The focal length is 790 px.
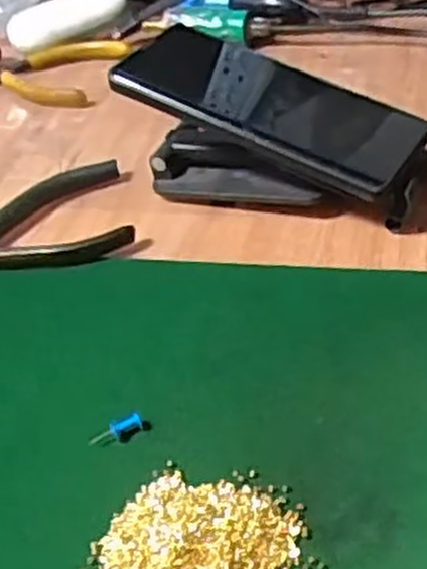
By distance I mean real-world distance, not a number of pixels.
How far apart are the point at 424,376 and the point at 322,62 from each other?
0.308m

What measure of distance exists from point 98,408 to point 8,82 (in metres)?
0.334

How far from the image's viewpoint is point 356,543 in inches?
10.80

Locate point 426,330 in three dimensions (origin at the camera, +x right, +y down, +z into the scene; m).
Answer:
(0.096, 0.021, 0.347)

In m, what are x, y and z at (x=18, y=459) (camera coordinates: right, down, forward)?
(-0.080, 0.073, 0.335)

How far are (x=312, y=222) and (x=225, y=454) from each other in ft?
0.517

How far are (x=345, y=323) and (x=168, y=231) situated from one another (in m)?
0.126

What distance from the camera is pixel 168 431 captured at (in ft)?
1.086

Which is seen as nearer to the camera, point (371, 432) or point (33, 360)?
point (371, 432)

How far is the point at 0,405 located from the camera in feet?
1.194

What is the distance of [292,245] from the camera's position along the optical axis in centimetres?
41.2

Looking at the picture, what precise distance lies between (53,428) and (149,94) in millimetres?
184

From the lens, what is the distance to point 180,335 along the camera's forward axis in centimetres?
37.9

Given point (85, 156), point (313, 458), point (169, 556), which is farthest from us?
point (85, 156)

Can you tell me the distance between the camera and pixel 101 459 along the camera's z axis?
326 millimetres

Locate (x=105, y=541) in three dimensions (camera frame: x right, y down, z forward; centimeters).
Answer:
(-4.0, 9.5, 29.2)

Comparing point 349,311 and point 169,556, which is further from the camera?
point 349,311

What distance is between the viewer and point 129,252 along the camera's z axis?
430 mm

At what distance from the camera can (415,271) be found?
378 millimetres

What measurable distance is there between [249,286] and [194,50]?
15.8 cm

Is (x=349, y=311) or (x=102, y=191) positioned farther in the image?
(x=102, y=191)

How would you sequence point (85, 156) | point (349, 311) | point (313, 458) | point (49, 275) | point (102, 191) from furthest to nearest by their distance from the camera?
point (85, 156) > point (102, 191) > point (49, 275) > point (349, 311) > point (313, 458)

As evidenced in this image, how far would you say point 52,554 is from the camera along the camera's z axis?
297 mm
